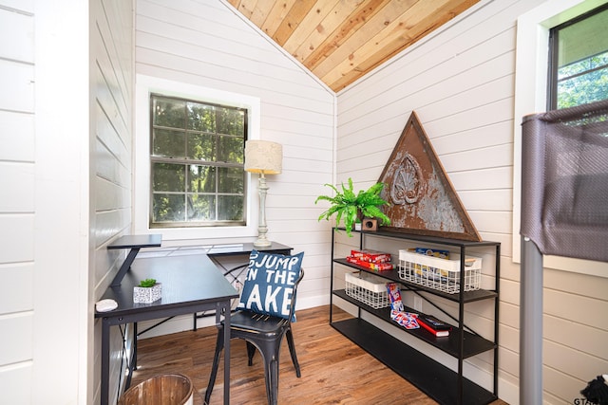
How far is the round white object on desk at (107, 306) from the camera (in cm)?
103.9
